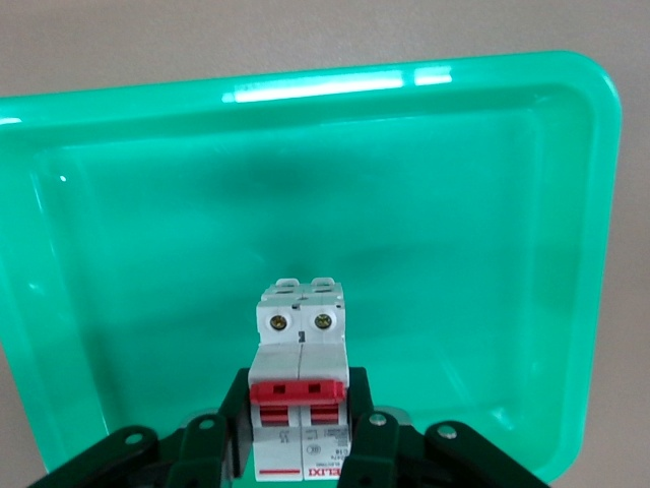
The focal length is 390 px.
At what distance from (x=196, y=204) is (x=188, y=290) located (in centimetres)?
5.3

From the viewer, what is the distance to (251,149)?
0.714 ft

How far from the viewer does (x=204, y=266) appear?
0.773 feet

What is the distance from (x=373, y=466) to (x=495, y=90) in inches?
7.16

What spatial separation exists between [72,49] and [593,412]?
1.291 ft

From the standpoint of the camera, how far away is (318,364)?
0.143 m

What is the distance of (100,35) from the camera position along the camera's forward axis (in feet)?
0.651

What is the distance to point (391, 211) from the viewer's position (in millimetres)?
230

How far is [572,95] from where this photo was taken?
0.629 feet

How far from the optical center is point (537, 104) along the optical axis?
0.681 ft

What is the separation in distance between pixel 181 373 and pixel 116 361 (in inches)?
1.65

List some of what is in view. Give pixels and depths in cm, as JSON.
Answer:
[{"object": "green tray", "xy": [486, 204], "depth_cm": 23.0}]

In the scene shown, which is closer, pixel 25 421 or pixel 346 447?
pixel 346 447

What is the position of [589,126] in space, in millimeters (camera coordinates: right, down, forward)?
(130, -59, 193)

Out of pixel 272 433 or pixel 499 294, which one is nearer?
pixel 272 433

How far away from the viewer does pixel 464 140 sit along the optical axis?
0.220m

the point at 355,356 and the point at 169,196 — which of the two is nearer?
the point at 169,196

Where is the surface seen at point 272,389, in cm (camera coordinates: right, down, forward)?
(-1.9, 4.9, 13.4)
